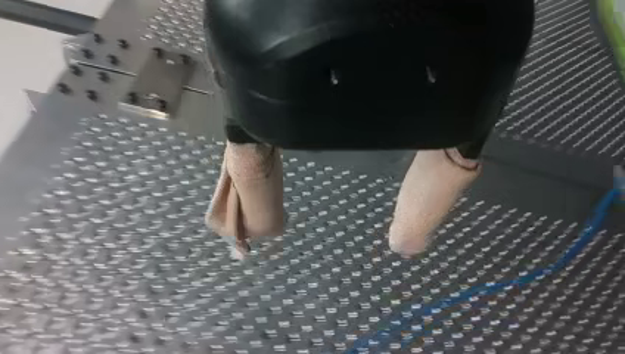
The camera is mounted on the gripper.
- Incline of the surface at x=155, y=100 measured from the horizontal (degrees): 1
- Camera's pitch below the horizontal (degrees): 51
